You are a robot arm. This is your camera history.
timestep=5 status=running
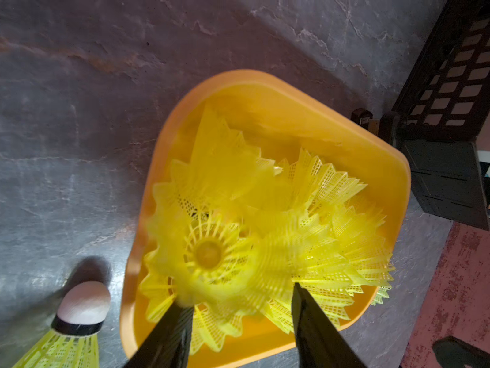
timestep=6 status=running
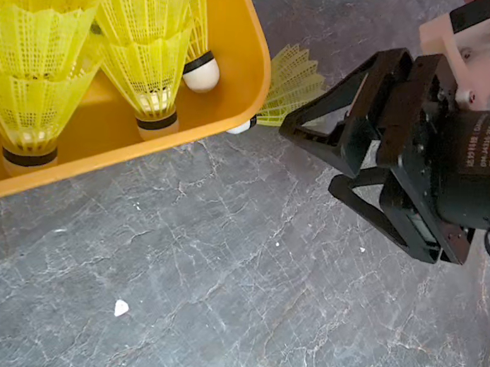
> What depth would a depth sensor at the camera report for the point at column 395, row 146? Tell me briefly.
Depth: 19.4 centimetres.
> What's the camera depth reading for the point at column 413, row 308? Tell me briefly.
It's roughly 40.1 centimetres from the lens.
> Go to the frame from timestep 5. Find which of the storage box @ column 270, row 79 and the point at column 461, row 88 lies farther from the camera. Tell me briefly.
The point at column 461, row 88 lies farther out.
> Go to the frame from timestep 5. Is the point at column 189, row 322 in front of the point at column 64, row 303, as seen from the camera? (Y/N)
Y.
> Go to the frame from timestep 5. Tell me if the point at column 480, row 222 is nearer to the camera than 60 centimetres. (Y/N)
Y.
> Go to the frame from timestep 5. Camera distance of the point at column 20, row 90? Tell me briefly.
Somewhere near 10.5 centimetres.
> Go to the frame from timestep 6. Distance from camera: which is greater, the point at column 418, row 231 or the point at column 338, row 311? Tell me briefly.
Looks like the point at column 338, row 311.
